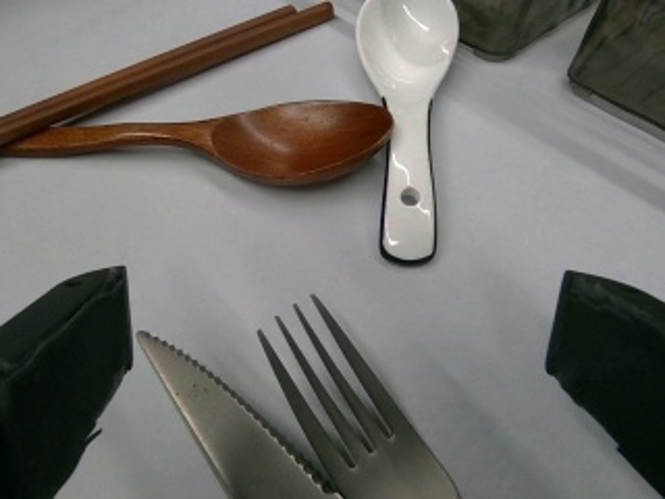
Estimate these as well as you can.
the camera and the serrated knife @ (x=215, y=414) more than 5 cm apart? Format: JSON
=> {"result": true}
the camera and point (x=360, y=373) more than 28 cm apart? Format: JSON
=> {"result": false}
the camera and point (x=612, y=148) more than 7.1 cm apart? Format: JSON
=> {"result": true}
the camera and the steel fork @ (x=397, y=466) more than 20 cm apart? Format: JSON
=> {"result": false}
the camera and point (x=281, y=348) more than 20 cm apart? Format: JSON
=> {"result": false}
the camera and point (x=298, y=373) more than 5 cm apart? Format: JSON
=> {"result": true}
